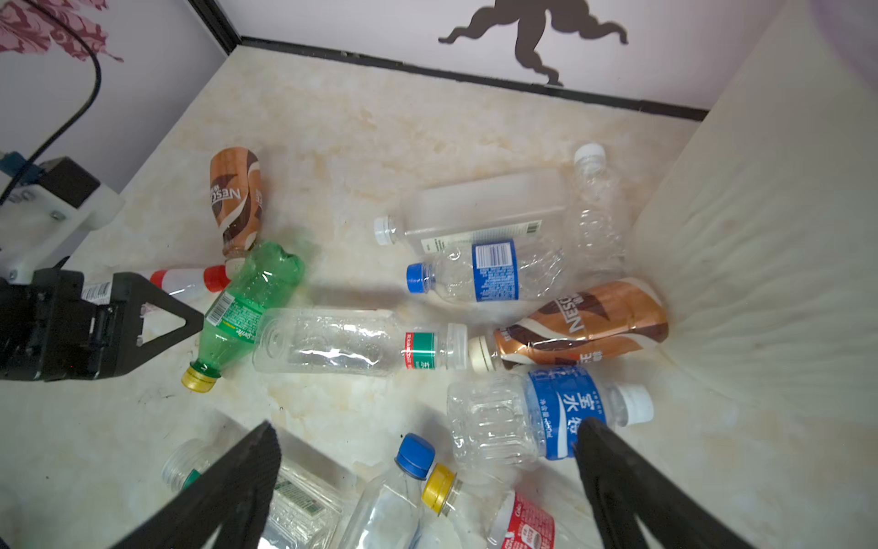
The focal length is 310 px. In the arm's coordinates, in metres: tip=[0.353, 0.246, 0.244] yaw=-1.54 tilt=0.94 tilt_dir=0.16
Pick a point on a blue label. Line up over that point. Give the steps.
Blue label: at (560, 413)
Going straight down, the gripper lands at: (463, 427)
Gap right in the picture ≈ 0.077 m
Gap up in the picture ≈ 0.009 m
Picture right, in the arm's axes = (cos(yaw), sin(yaw)) = (cos(-1.54), sin(-1.54)) = (0.031, -1.000)
Picture up, in the arm's axes = (-sin(yaw), cos(yaw)) = (1.000, 0.031)
Move = gap right × picture right + gap up × picture up = 0.077 × (0.031, -1.000) + 0.009 × (1.000, 0.031) = (0.011, -0.077) m
New position = tip + move = (0.353, 0.246) + (0.011, -0.077) = (0.364, 0.169) m
Length of the move = √(0.011² + (-0.077)²) = 0.078 m
Already lined up (within 0.02 m)? 0.078 ≥ 0.02, so no
